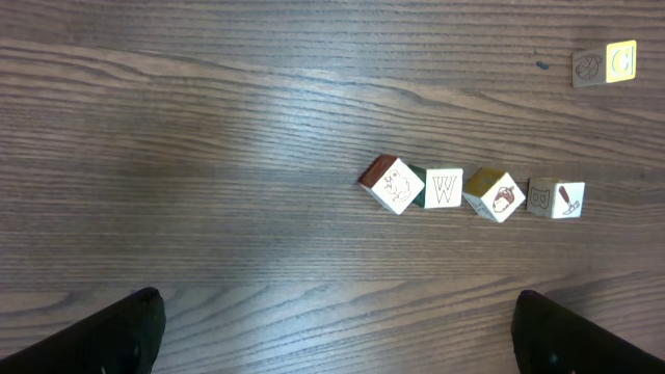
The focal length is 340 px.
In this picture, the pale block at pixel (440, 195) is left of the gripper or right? right
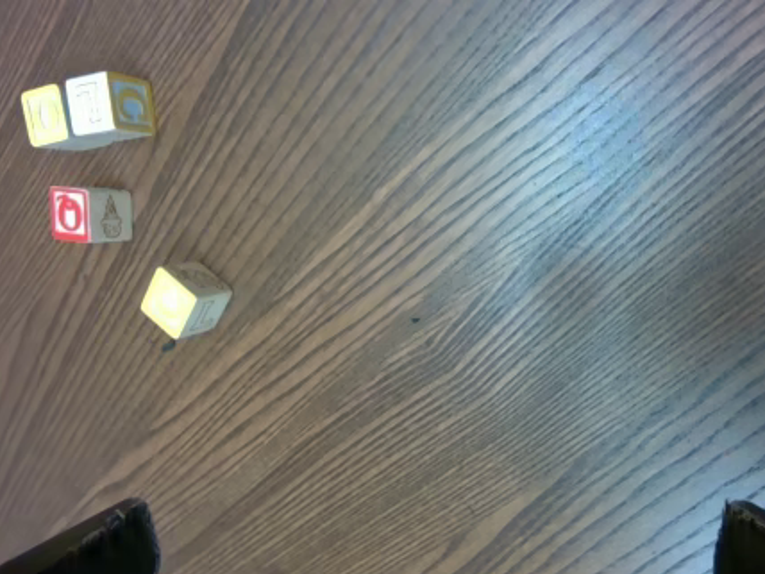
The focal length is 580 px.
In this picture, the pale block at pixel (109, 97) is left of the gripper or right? left
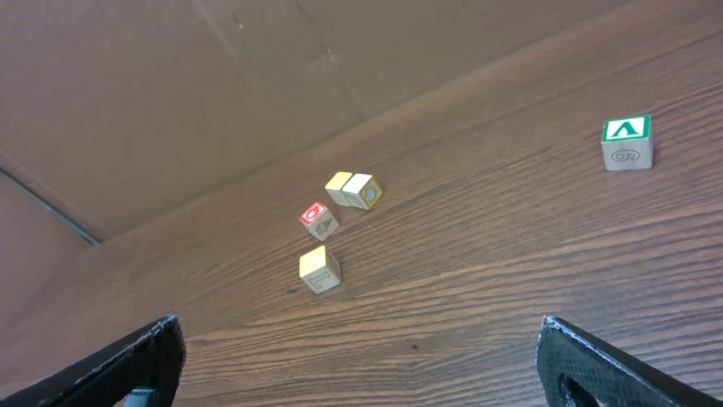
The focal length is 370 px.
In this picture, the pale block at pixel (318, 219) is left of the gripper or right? left
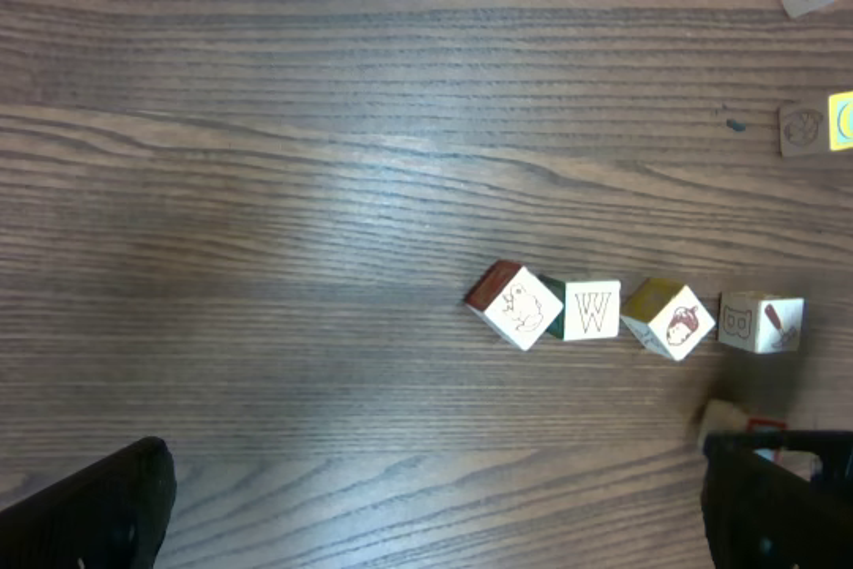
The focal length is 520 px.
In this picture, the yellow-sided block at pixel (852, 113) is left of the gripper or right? right
